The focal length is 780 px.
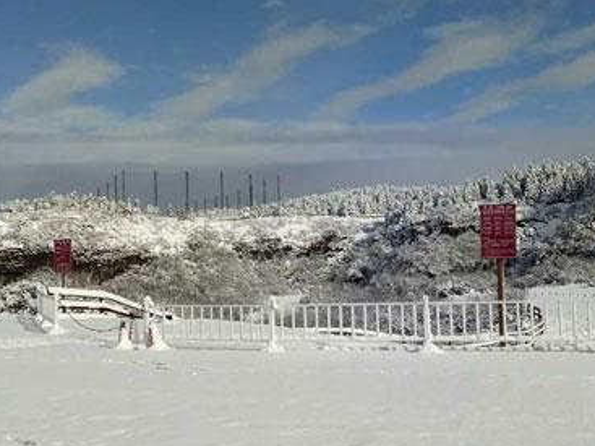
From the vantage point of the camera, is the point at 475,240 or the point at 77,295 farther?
the point at 475,240

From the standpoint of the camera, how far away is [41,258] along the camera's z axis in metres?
39.0

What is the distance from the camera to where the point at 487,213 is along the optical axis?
15.6 meters

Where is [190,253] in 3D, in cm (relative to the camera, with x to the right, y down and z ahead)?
(-551, 160, 4155)

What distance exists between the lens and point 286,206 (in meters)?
74.0

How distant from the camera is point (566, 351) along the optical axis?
13598 mm

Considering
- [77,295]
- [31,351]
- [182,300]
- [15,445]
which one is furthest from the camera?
[182,300]

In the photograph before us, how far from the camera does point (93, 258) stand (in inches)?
1559

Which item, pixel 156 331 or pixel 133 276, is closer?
pixel 156 331

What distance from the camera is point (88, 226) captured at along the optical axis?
41123mm

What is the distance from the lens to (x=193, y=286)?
40.0 metres

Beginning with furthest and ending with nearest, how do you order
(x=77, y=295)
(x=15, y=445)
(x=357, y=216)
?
(x=357, y=216), (x=77, y=295), (x=15, y=445)

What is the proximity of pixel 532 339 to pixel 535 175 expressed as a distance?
61.6m

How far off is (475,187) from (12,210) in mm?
44197

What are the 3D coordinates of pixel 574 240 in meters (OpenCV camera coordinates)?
(16.40, 1.07, 44.68)

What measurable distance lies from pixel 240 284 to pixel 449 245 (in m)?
11.9

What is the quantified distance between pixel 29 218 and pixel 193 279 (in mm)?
8864

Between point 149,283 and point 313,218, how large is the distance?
39.0 feet

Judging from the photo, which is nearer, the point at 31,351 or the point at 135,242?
the point at 31,351

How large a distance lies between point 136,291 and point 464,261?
56.7 ft

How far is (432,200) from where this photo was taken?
202 feet

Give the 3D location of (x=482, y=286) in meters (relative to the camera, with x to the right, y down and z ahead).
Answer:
(9.06, 3.12, 37.55)

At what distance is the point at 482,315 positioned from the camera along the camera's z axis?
26.5m
